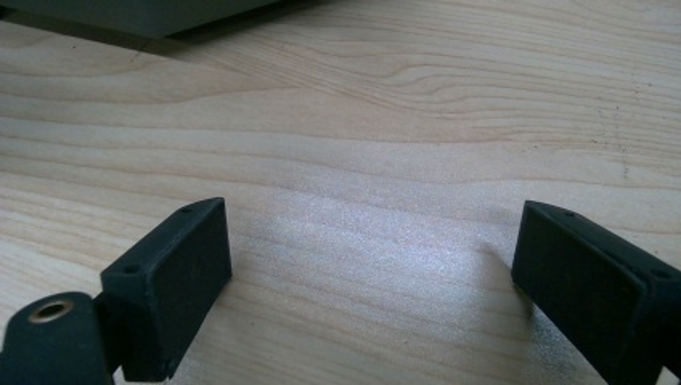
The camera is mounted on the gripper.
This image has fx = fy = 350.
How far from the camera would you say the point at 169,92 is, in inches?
3.6 in
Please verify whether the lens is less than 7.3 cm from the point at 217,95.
nope
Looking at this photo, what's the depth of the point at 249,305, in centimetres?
6.6 cm
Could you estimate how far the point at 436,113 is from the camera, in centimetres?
9.0 cm
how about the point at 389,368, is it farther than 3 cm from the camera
yep
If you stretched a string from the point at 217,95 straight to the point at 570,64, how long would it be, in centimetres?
10.0 cm
